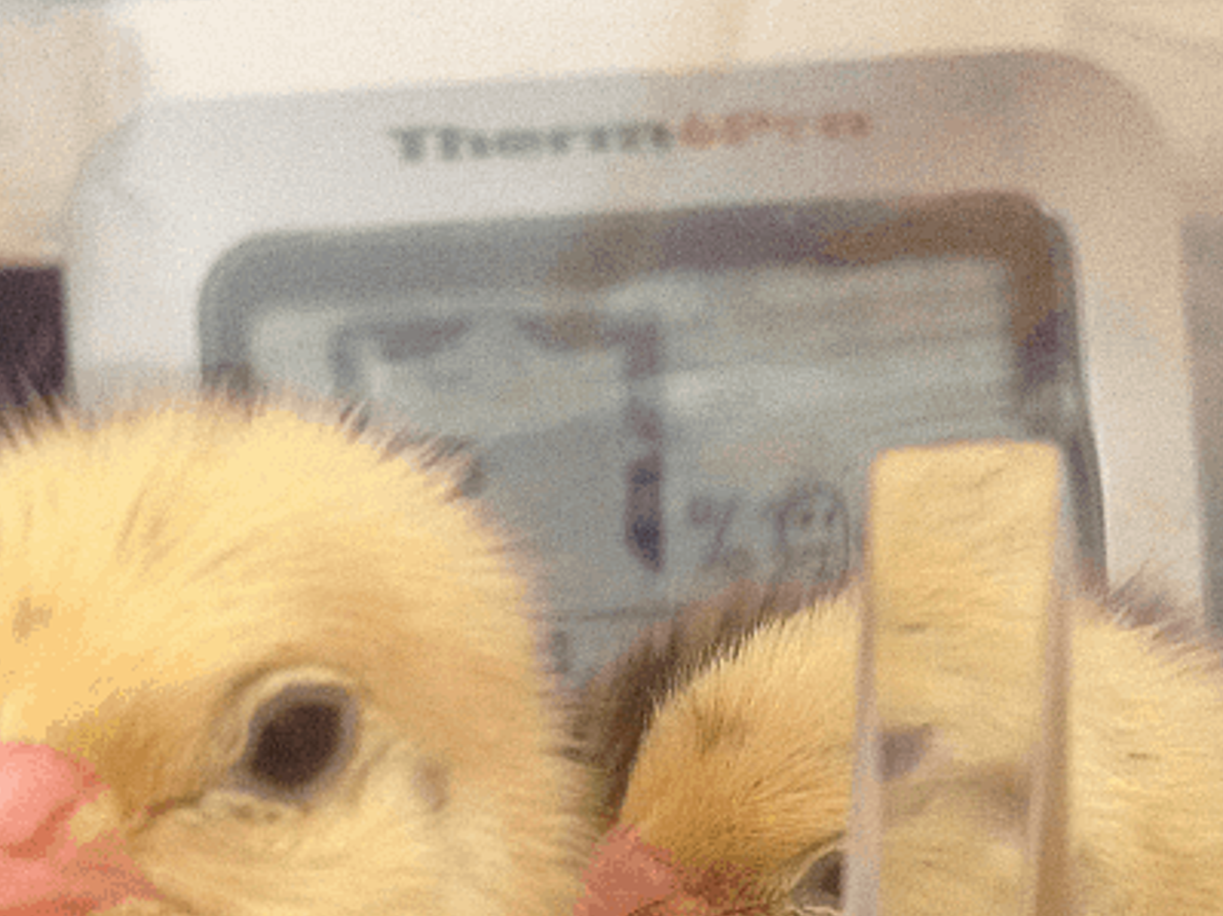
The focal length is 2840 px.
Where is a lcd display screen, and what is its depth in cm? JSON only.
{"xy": [675, 375], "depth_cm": 15.0}
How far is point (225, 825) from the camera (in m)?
0.123
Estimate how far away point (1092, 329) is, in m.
0.150
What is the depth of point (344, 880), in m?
0.128
